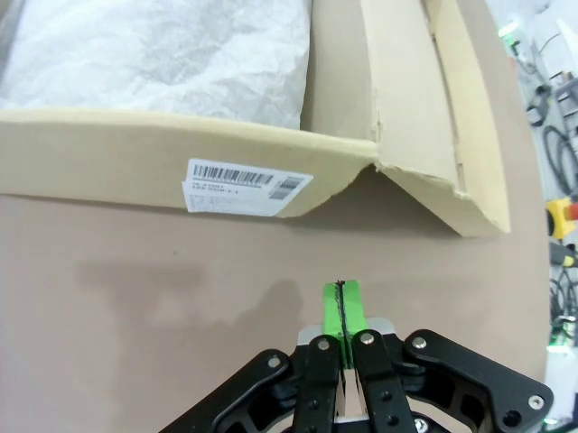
Please report the distance between the lens and pixel column 109, row 19.

roughly 123 millimetres

Say the depth of pixel column 241, row 359.

roughly 198 millimetres

So how far away from us is pixel column 558, row 143 in this picture?

roughly 645 millimetres

what is distance between pixel column 109, row 19 and pixel column 130, row 27

roughly 13 millimetres

How far is pixel column 186, row 156 from me, looking through this camera?

roughly 112 millimetres

Give an estimate of the distance between pixel column 125, row 374 and pixel column 203, row 259.

roughly 92 millimetres

Which is nearer to the camera, would you say: pixel column 130, row 27 or pixel column 125, row 374?

pixel column 130, row 27

